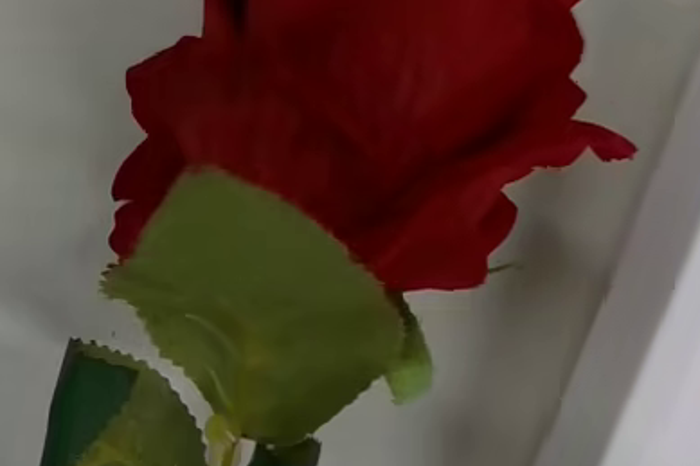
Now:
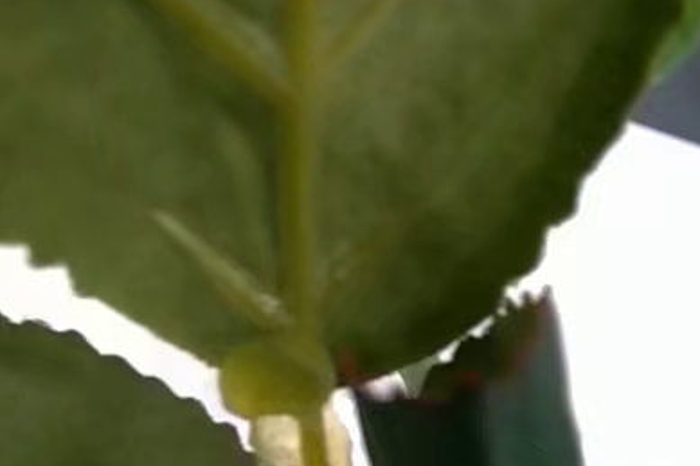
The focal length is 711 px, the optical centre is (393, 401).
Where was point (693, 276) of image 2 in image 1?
out of view
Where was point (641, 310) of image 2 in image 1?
out of view
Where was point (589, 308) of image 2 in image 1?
out of view
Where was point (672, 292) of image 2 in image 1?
out of view
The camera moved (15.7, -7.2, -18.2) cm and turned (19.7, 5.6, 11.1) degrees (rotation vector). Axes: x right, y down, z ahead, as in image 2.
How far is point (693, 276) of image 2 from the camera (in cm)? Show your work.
Match in image 1: out of view, so can't triangulate
Estimated depth ≈ 48.6 cm
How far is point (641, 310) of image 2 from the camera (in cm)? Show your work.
Match in image 1: out of view, so can't triangulate
Estimated depth ≈ 47.1 cm
